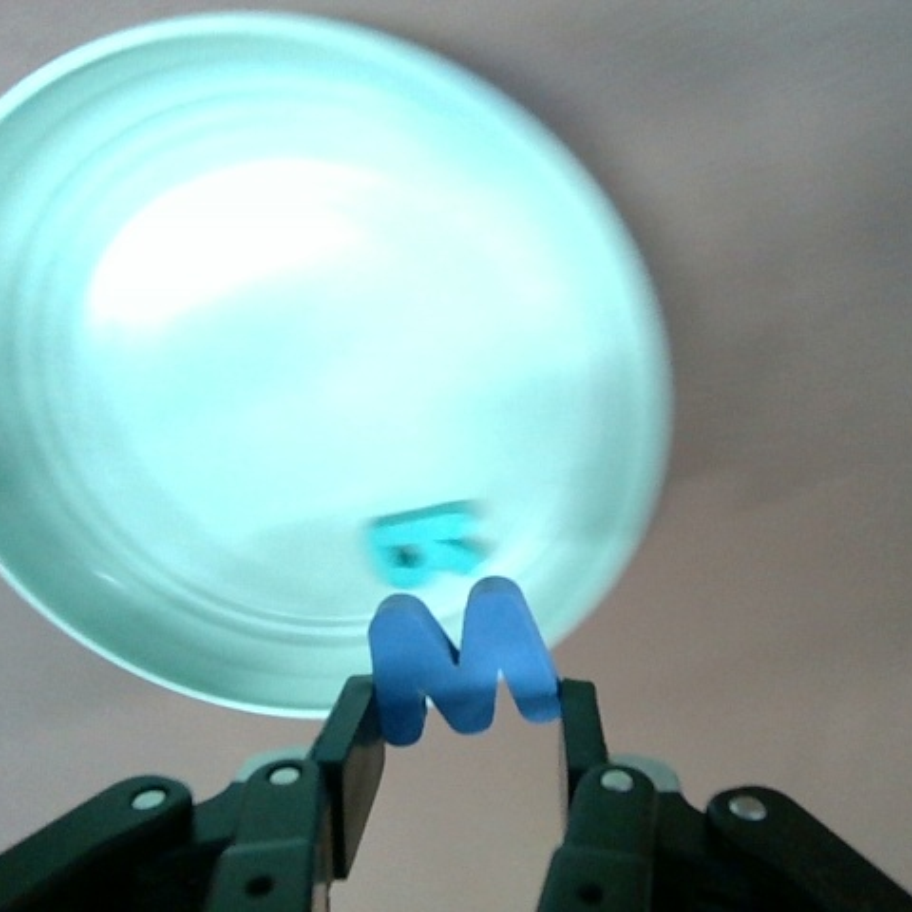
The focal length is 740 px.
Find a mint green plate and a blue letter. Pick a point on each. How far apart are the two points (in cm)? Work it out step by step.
Mint green plate: at (263, 285), depth ≈ 20.7 cm
Blue letter: at (418, 664), depth ≈ 14.4 cm
Gap in the image plane ≈ 10.4 cm
Depth gap = 20.7 - 14.4 = 6.3 cm
Straight-line distance = sqrt(gap in the image plane^2 + depth gap^2) = sqrt(10.4^2 + 6.3^2) = 12.2 cm
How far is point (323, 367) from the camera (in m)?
0.22
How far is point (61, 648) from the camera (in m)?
0.26
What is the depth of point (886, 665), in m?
0.28
